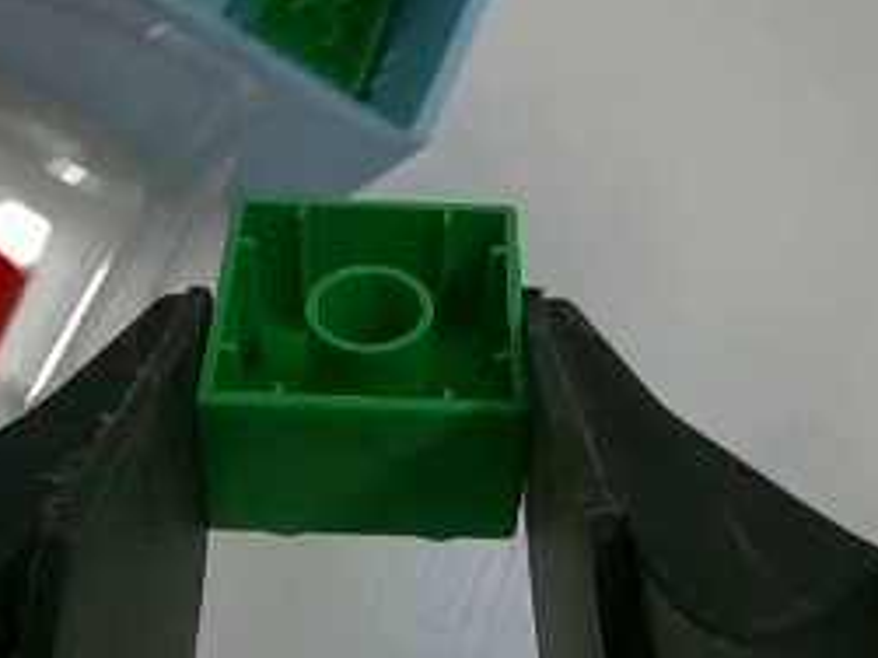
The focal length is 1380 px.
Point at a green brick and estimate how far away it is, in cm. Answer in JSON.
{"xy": [365, 348], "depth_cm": 13.8}
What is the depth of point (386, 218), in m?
0.15
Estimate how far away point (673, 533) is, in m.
0.08
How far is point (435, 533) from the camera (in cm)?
14.0
